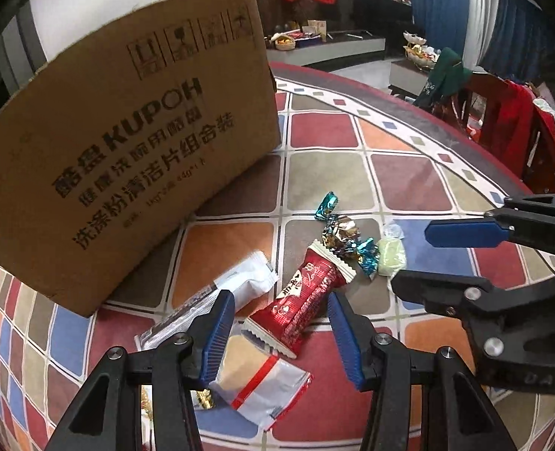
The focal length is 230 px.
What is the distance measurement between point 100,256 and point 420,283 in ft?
0.614

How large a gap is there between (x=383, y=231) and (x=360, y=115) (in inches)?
6.32

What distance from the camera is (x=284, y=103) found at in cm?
27.0

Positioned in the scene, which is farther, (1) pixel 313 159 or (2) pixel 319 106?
(2) pixel 319 106

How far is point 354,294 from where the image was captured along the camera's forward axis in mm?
129

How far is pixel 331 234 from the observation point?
140 millimetres

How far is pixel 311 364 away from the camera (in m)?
0.109

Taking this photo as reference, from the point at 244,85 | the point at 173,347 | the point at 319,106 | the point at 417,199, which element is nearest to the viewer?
the point at 173,347

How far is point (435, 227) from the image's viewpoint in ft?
0.398

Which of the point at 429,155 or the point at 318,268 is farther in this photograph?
the point at 429,155

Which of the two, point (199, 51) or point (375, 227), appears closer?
point (199, 51)

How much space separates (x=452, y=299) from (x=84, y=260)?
0.663 ft

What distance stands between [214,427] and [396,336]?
0.395ft

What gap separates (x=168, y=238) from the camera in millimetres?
168

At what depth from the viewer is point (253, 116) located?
16.0 cm

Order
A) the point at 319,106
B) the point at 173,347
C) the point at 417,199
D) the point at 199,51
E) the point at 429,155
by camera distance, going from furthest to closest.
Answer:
the point at 319,106
the point at 429,155
the point at 417,199
the point at 199,51
the point at 173,347

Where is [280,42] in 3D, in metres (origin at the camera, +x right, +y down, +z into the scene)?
(0.022, -1.630, 1.576)

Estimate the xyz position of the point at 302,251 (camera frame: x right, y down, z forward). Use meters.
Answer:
(0.016, 0.017, 0.149)

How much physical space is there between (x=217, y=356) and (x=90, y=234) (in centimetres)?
10.6

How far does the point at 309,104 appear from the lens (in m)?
0.261

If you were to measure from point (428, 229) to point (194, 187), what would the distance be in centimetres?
16.3

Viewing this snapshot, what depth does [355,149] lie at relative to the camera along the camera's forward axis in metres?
0.203

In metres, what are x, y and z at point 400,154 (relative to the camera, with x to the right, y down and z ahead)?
(0.119, -0.070, 0.195)
